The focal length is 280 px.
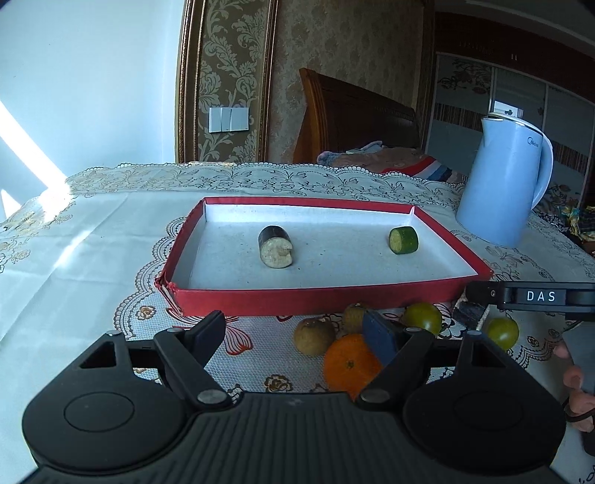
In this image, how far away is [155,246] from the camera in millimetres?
297

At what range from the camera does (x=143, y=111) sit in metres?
0.696

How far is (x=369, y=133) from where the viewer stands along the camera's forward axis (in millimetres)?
1601

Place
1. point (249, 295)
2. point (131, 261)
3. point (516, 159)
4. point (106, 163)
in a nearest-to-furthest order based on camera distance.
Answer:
1. point (249, 295)
2. point (131, 261)
3. point (516, 159)
4. point (106, 163)

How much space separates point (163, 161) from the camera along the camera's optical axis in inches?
31.97

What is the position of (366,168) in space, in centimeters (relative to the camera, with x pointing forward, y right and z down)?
(111.7, 30.4, -33.4)

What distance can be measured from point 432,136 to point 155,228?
3.744 m

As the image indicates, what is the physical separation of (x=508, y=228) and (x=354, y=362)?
43.9 cm

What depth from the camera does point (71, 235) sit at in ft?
0.966

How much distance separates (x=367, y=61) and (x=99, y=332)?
198.9 centimetres

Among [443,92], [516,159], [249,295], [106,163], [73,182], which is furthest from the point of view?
[443,92]

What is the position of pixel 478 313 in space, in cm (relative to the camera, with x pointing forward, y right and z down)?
(20.6, 16.5, 5.9)

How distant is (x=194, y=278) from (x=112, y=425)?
21.9cm

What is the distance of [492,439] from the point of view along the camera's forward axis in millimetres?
36

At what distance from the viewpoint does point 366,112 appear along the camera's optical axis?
153.1 cm

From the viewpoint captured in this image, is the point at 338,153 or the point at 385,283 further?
the point at 338,153

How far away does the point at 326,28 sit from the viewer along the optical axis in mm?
1128

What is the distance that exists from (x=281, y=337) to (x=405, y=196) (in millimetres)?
478

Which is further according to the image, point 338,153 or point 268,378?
point 338,153

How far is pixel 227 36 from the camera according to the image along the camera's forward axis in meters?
0.739

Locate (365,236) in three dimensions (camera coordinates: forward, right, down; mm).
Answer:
(360, 94, -14)

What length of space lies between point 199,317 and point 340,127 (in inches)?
52.34

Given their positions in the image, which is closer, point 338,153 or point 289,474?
point 289,474
